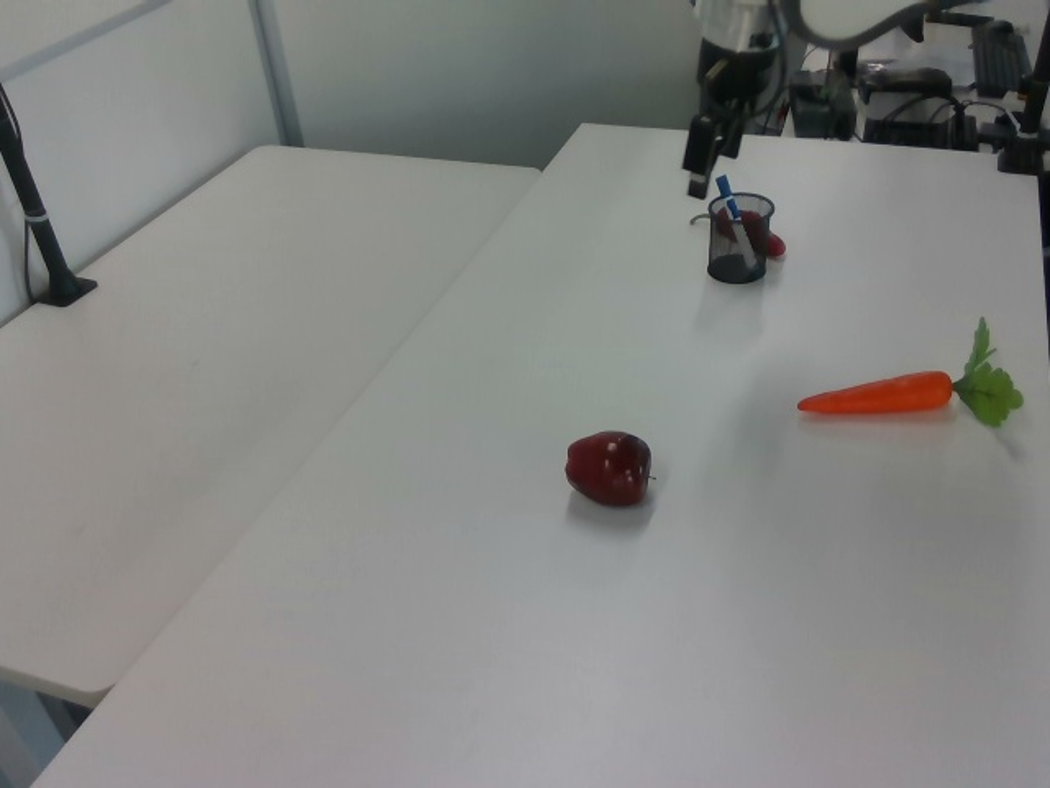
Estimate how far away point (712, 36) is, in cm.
96.9
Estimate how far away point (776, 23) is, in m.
0.95
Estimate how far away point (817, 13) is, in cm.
82.7
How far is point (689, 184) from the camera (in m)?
1.07
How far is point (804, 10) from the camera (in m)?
0.83
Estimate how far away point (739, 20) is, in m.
0.94
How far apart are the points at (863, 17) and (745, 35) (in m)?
0.15
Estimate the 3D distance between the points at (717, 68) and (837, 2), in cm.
18.9
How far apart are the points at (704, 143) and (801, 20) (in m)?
0.19
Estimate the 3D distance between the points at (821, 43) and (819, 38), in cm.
1.1
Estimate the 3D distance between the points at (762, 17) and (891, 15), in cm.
14.8
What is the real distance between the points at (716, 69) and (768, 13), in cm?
7.7
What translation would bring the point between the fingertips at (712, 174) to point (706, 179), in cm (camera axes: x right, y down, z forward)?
-1.6, 1.6, -5.0
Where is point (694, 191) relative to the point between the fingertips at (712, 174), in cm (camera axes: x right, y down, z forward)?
-2.7, 2.7, -4.1
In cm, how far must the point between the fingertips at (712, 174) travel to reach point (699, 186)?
5.9
